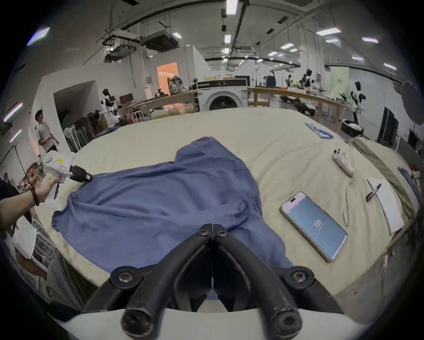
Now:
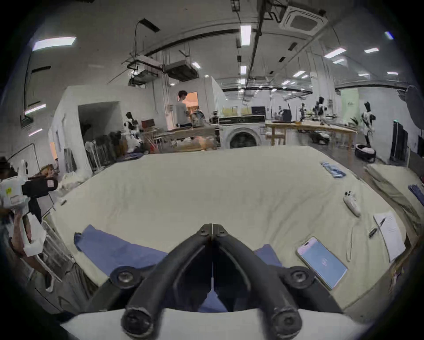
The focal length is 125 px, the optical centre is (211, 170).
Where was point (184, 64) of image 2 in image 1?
[164, 34]
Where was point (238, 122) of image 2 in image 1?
[218, 86]
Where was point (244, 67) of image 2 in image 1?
[229, 36]
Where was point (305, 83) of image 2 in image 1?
[294, 56]
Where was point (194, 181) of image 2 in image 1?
[166, 140]
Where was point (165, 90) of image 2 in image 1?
[143, 63]
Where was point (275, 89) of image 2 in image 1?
[261, 60]
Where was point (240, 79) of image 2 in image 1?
[223, 48]
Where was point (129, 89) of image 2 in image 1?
[105, 65]
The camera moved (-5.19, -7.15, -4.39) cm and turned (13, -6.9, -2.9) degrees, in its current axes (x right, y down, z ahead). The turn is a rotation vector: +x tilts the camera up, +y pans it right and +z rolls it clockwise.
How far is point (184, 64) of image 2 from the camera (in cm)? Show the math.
Same point in image 1: (164, 34)
Lens distortion: too large to triangulate
Depth by eye ≈ 394.3 cm
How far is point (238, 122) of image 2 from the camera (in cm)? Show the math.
Same point in image 1: (218, 86)
Lens distortion: too large to triangulate
Depth by eye ≈ 145.1 cm
